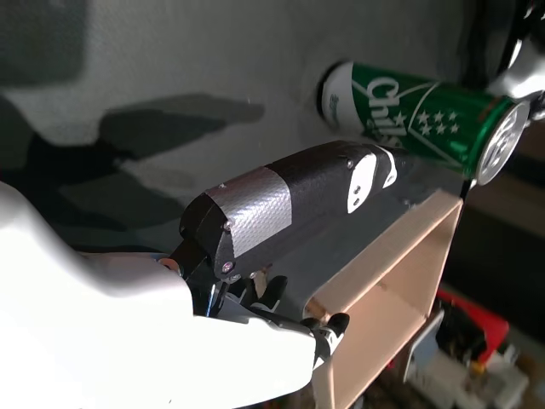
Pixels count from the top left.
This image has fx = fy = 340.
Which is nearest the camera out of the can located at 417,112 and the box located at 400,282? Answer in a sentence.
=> Of the can located at 417,112 and the box located at 400,282, the shallower in depth is the can.
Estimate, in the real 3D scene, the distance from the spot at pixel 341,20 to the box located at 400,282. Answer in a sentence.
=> The box located at 400,282 lies at a distance from the spot at pixel 341,20 of about 13.3 in.
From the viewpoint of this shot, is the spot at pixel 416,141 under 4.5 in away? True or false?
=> False
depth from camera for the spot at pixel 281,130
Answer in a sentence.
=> The z-distance from the camera to the spot at pixel 281,130 is 10.0 in.
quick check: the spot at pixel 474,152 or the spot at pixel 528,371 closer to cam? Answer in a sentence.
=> Between the spot at pixel 474,152 and the spot at pixel 528,371, the lens is nearest to the spot at pixel 474,152.
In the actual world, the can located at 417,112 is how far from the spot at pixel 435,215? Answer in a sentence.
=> The direct distance between the can located at 417,112 and the spot at pixel 435,215 works out to 5.1 in.
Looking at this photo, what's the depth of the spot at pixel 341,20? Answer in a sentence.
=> From where the picture was taken, the spot at pixel 341,20 is about 9.5 in away.
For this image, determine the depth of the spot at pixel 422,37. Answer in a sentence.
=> The image puts the spot at pixel 422,37 at a depth of 12.4 in.
